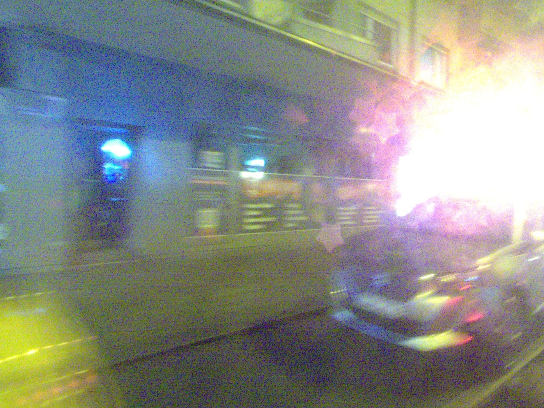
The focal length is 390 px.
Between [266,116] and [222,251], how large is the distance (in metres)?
2.90

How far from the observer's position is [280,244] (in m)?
8.65

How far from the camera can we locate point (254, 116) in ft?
26.5

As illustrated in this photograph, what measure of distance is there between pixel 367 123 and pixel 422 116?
7.15 feet

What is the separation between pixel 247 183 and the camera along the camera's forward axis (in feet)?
26.3

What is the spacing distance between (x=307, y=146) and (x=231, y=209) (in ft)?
22.4

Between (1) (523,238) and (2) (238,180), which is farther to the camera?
(2) (238,180)

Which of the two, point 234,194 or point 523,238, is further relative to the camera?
point 234,194

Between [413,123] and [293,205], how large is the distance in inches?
215

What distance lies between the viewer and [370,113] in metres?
10.0

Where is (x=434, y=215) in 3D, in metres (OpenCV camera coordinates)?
(2.30, 0.16, 5.40)

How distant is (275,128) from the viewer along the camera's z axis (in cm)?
841

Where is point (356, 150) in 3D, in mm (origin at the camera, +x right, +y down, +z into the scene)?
(2673, -1626, 12142)

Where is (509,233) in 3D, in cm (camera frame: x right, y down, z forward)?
(242, 29, 386)

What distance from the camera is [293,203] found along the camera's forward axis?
884 cm

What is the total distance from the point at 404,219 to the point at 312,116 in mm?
4833

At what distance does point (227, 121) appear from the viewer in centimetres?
766

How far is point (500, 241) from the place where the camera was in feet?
11.9

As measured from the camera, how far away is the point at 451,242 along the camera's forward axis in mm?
3752

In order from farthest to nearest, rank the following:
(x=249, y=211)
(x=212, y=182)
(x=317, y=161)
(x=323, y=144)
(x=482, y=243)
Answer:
(x=317, y=161) → (x=323, y=144) → (x=249, y=211) → (x=212, y=182) → (x=482, y=243)

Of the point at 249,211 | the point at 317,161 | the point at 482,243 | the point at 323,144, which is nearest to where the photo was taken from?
the point at 482,243

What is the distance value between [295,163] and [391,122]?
348cm

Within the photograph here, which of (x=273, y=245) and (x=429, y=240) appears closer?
(x=429, y=240)
